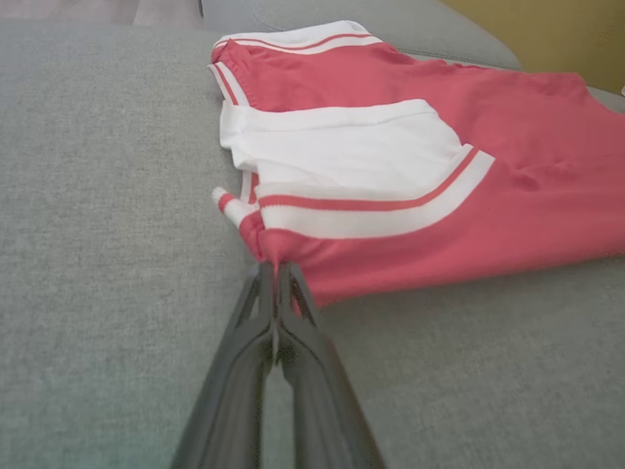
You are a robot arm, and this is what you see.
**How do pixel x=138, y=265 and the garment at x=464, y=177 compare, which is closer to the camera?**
pixel x=138, y=265

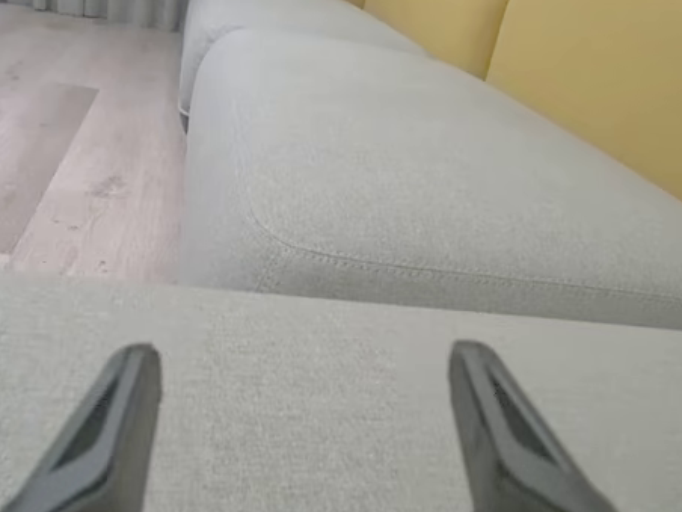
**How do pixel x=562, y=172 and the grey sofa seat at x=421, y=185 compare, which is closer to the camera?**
grey sofa seat at x=421, y=185

